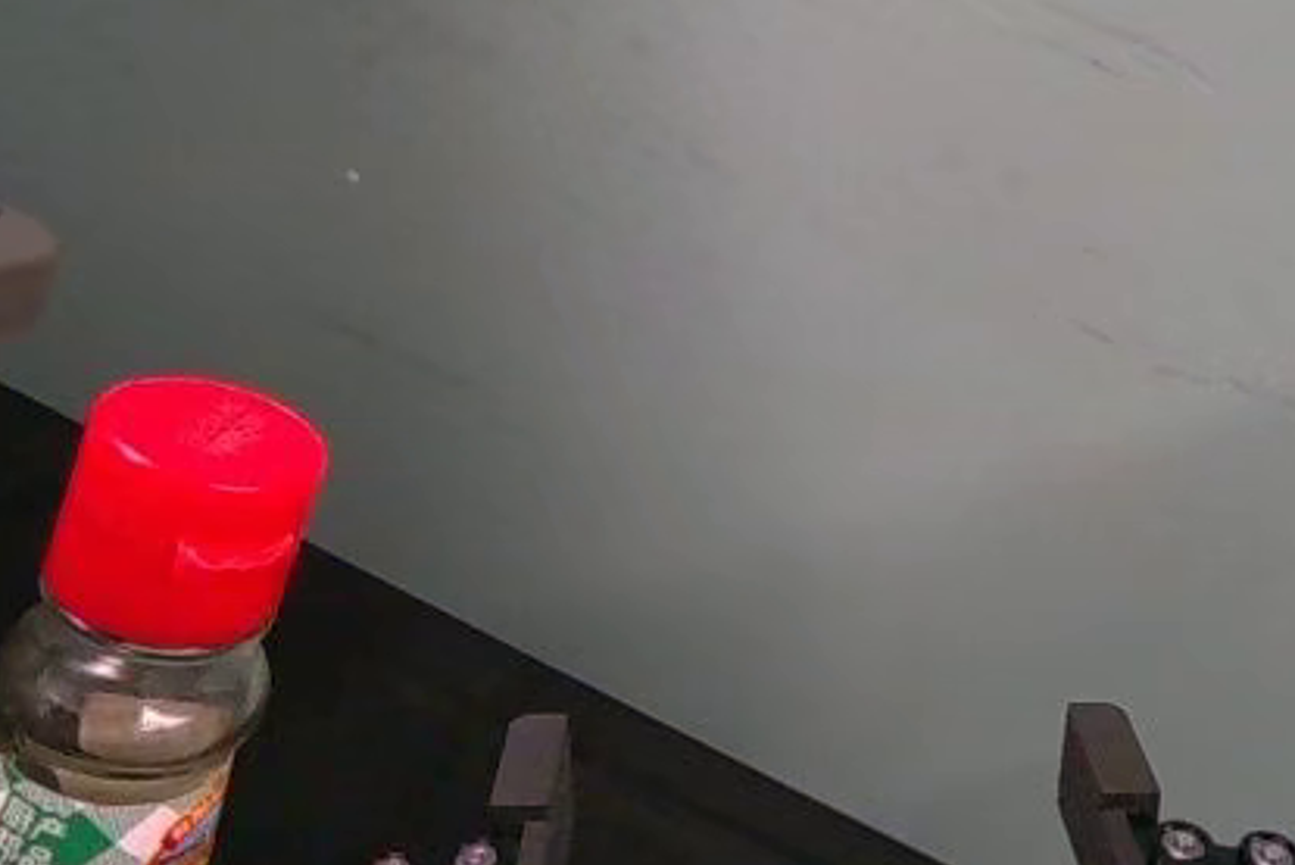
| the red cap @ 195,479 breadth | 1.1 inches |
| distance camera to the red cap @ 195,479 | 5.8 inches |
